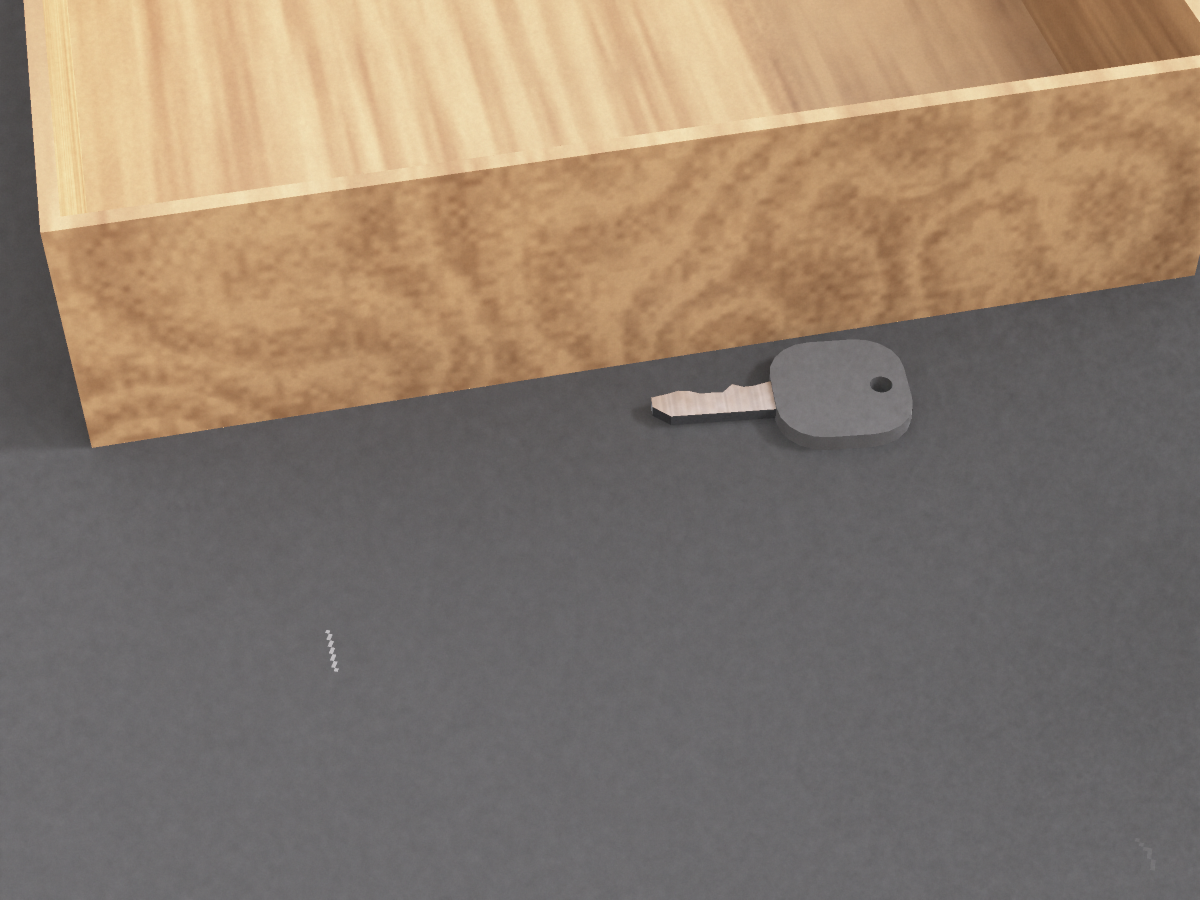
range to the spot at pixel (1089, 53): 451 millimetres
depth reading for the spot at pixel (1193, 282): 425 millimetres
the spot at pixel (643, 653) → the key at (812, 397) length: 63 millimetres
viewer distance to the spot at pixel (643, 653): 364 millimetres
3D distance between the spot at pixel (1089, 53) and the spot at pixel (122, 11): 202 millimetres
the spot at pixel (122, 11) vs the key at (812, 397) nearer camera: The key at (812, 397)
